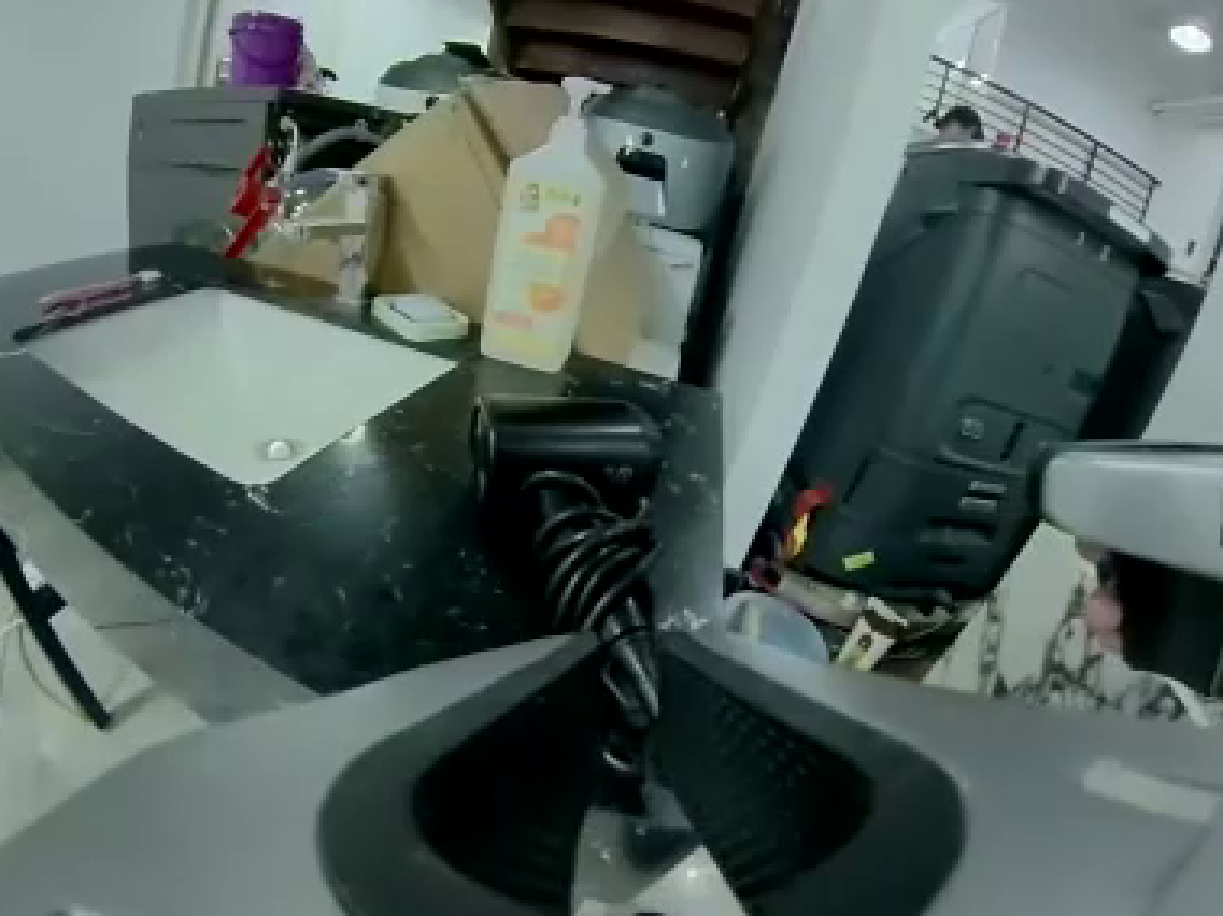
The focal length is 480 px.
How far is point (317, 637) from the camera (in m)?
0.19
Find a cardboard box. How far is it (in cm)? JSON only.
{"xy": [443, 169], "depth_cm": 53.2}
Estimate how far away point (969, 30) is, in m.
3.54
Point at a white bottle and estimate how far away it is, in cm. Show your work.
Pixel: (553, 208)
Edges: (502, 214), (598, 230)
Span in the image = sqrt((598 - 502)^2 + (230 - 214)^2) = 97 px
Physical span ≈ 10.0 cm
Depth = focal length * physical span / span in the image = 480 * 10.0 / 97 = 49.5 cm
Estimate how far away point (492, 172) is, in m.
0.51
